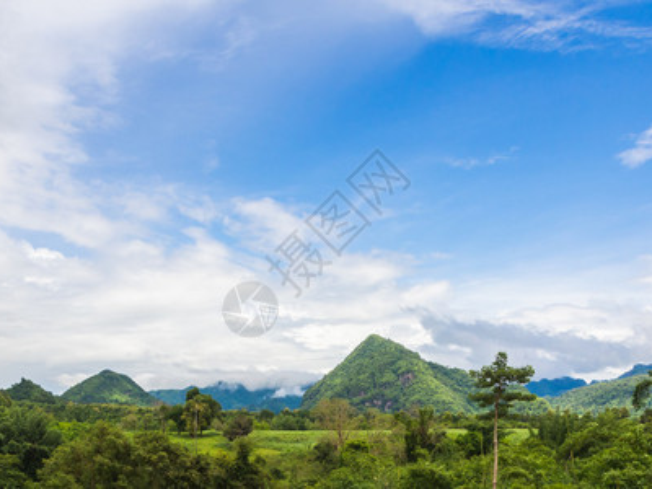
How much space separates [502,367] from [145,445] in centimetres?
2129

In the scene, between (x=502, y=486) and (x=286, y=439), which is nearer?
(x=502, y=486)

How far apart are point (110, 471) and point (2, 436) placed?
20710 millimetres

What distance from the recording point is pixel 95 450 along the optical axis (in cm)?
2983

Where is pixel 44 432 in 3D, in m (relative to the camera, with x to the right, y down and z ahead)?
(-24.78, 16.55, 45.62)

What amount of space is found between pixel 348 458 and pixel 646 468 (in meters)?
25.9

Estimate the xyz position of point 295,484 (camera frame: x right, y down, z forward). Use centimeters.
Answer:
(-240, 1885, 4109)

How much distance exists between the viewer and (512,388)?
3313cm

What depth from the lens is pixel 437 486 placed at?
110ft

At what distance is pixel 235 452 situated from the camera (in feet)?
117

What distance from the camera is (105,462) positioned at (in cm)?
2860

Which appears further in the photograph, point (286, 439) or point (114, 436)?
point (286, 439)

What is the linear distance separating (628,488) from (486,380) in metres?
7.84

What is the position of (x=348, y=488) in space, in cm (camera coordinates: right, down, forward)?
(154, 1740, 3752)

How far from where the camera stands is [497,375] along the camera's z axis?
28076mm

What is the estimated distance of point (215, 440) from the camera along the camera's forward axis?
227ft

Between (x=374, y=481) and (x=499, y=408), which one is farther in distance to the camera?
(x=374, y=481)

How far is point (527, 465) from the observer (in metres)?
36.9

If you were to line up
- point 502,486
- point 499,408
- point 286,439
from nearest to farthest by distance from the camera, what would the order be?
point 499,408
point 502,486
point 286,439

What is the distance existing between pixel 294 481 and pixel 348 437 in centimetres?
1865

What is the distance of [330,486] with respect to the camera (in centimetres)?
3840

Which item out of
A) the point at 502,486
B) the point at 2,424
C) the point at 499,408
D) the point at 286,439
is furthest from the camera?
the point at 286,439

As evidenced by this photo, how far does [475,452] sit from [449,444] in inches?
137
